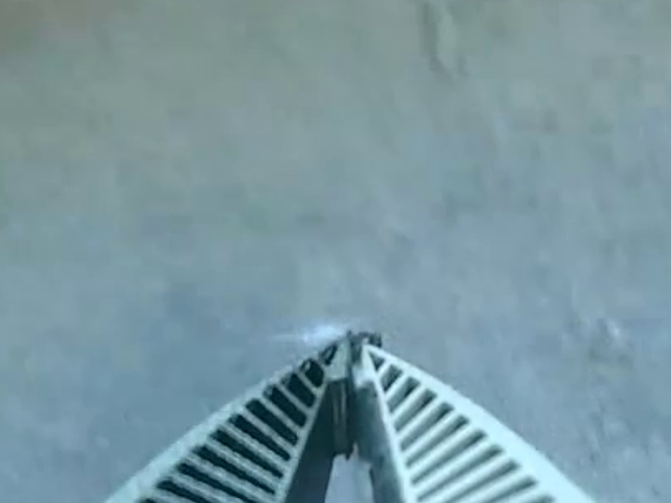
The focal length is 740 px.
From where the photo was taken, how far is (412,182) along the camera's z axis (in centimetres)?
31.4

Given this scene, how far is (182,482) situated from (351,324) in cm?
21.2

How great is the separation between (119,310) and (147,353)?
30mm

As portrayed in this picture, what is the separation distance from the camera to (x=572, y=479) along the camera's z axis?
24.6 cm

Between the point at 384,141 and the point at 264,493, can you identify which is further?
the point at 384,141

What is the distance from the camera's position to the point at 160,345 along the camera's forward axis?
335mm

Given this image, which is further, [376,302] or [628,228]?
[376,302]

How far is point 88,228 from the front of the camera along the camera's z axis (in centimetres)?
38.2

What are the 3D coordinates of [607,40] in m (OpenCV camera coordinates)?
(0.113, -0.088, 0.303)

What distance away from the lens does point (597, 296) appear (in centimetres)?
26.7

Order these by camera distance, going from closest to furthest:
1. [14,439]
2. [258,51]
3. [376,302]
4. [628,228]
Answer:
[628,228], [376,302], [14,439], [258,51]

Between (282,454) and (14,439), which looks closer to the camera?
(282,454)

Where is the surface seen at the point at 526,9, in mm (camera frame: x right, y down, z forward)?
(85, -108, 325)

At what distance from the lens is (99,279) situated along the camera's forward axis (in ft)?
1.197

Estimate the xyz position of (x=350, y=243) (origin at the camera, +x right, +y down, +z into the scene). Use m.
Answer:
(0.006, -0.004, 0.316)

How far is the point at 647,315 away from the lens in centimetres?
25.7

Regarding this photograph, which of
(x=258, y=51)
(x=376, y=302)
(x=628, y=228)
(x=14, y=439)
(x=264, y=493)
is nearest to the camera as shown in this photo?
(x=264, y=493)

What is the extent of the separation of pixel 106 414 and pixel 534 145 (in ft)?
0.707

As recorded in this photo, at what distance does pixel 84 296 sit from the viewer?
36.4 centimetres

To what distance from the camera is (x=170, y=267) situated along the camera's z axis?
0.350m

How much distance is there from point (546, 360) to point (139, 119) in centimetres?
24.8

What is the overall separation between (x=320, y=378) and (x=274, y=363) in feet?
0.626

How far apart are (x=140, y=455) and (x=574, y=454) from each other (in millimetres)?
175
